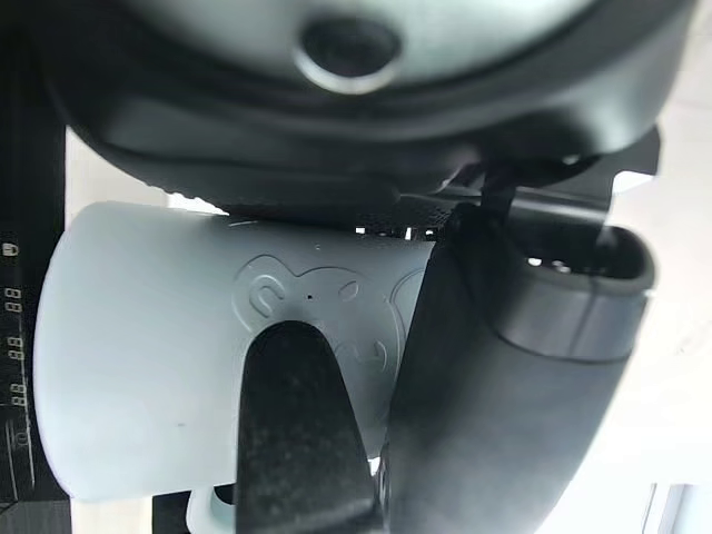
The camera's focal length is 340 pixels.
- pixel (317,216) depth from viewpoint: 9.1 centimetres.
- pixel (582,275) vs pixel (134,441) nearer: Pixel (582,275).
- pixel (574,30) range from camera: 4.0 centimetres.
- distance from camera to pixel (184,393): 8.2 centimetres.
